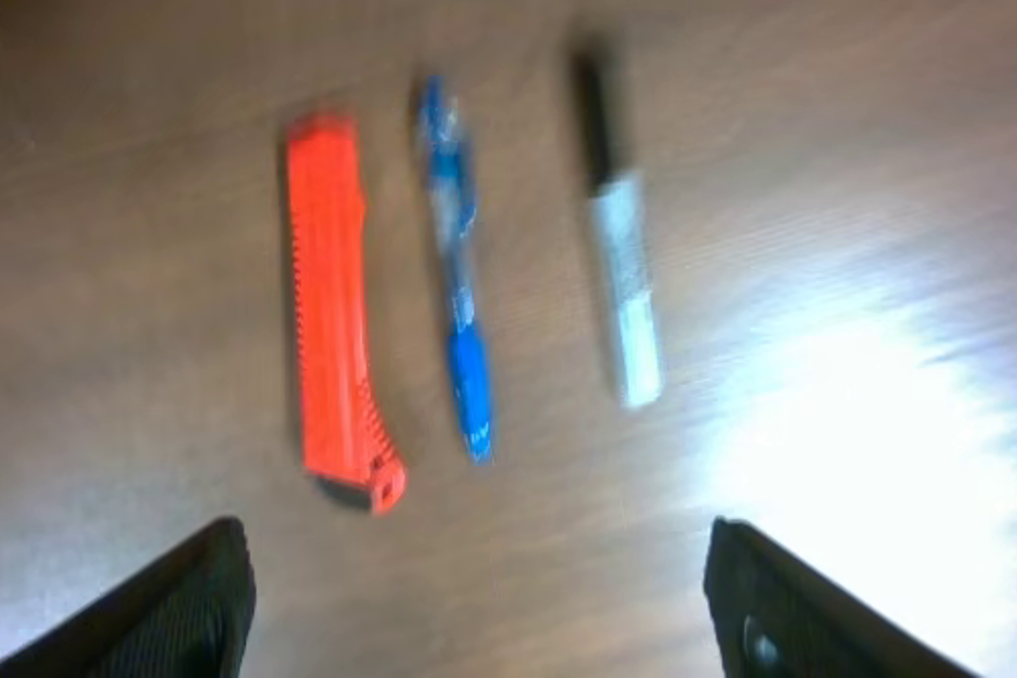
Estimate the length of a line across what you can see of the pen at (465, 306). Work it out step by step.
Actual size ≈ 14.8 cm
Opposite edges: (436, 78), (485, 463)
Apparent size = √((485 − 436)² + (463 − 78)²) = 388 px
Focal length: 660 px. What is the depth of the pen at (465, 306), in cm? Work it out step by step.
Distance from the camera = focal length × actual size ÷ apparent size = 660 × 14.8 ÷ 388 = 25.2 cm
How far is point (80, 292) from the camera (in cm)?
24.9
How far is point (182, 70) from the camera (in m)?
0.232
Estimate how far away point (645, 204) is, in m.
0.246
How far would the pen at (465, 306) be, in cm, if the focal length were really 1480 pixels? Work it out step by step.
Distance from the camera = focal length × actual size ÷ apparent size = 1480 × 14.8 ÷ 388 = 56.5 cm
